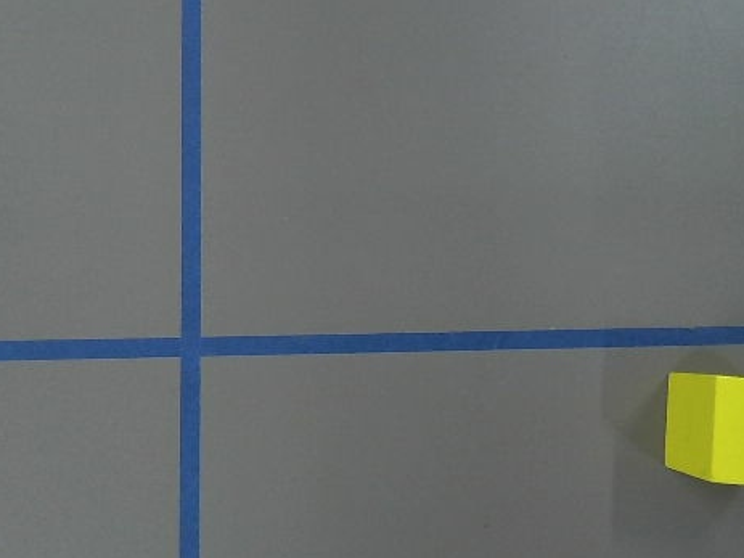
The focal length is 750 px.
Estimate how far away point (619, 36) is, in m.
0.418
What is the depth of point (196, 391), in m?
0.384
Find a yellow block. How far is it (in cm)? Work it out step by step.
Pixel: (738, 430)
Endpoints: (735, 482), (743, 378)
Size in the image = sqrt((743 - 735)^2 + (482 - 378)^2) = 104 px
Actual size: about 4.9 cm
Distance from the camera = focal length * actual size / size in the image = 750 * 4.9 / 104 = 35.3 cm
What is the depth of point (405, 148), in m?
0.403
